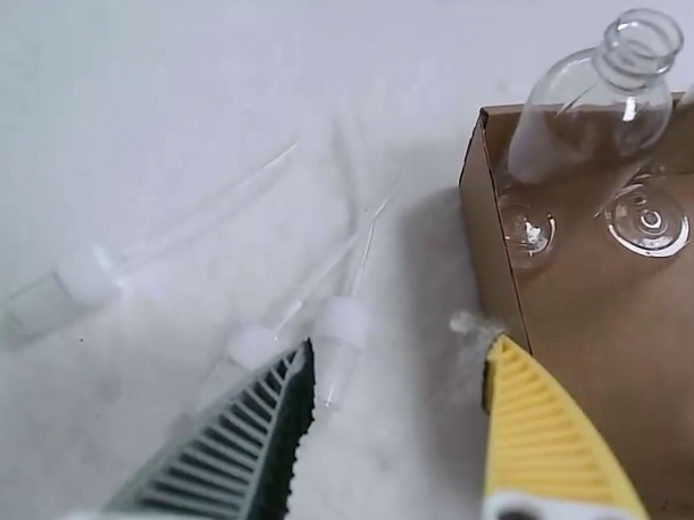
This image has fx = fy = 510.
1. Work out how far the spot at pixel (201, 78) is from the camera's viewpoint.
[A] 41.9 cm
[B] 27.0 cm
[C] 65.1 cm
[B]
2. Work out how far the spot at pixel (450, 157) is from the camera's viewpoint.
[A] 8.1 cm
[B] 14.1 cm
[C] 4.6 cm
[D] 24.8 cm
[D]
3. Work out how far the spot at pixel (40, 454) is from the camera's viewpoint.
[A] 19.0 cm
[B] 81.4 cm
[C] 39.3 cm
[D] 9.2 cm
[A]
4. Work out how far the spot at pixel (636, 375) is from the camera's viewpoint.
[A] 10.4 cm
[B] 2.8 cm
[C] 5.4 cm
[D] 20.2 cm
[D]
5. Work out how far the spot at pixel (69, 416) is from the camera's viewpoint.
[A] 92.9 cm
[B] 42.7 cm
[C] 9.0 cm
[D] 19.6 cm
[D]
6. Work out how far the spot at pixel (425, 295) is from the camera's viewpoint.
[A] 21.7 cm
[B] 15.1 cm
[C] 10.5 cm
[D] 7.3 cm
[A]
